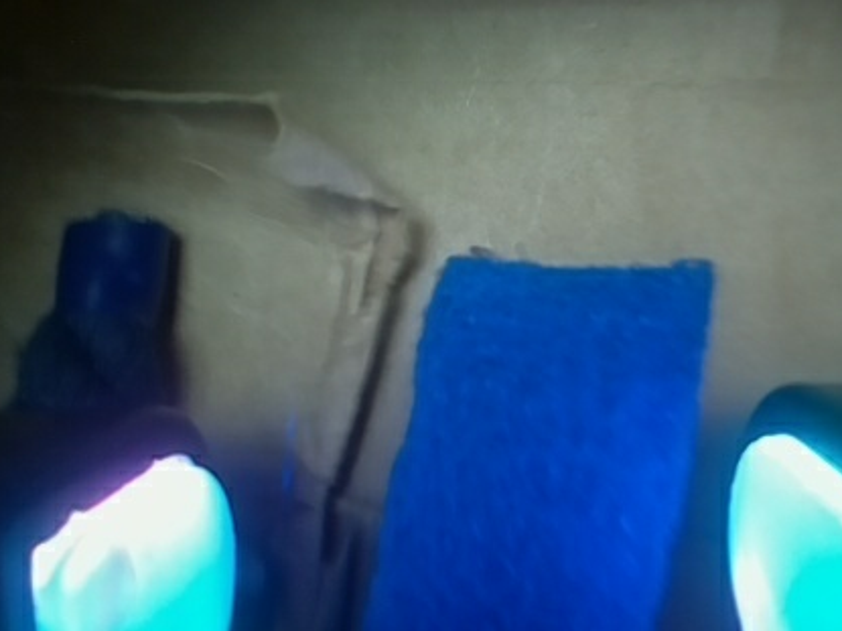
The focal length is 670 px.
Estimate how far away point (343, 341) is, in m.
0.081
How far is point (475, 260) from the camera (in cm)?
7.1
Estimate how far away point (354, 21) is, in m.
0.091
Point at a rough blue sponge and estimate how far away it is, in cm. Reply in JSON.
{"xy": [542, 465], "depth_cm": 6.3}
